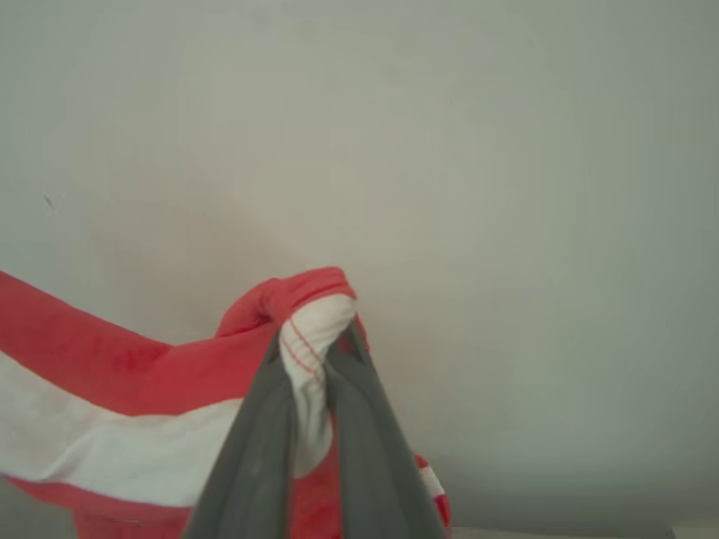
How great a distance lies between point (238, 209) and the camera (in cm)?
27.6

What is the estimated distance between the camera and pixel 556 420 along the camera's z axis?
32.2cm

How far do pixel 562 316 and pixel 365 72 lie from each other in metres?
0.213

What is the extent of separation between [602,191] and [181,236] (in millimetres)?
299

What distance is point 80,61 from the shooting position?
0.241 meters

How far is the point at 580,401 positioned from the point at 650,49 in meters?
0.250

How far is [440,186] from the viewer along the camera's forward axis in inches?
9.61

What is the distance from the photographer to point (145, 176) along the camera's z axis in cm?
27.5

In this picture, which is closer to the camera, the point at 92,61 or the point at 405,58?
the point at 405,58

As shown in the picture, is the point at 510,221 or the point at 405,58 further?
the point at 510,221

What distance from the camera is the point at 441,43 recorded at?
20.8 centimetres

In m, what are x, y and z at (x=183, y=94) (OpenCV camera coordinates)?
(-0.117, -0.116, 0.242)

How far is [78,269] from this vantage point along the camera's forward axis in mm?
336

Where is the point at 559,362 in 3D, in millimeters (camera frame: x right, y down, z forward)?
(156, 74, 294)

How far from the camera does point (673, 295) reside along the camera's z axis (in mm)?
252

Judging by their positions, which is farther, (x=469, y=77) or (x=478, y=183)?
(x=478, y=183)

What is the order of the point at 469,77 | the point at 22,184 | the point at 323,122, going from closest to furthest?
the point at 469,77, the point at 323,122, the point at 22,184

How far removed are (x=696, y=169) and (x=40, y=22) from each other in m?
0.416

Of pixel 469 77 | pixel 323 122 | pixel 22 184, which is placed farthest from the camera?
pixel 22 184

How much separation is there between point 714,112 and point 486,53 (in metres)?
0.122

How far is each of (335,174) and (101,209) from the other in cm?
20.6

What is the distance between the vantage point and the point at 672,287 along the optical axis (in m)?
0.250

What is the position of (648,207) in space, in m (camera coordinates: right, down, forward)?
(0.172, -0.036, 0.230)
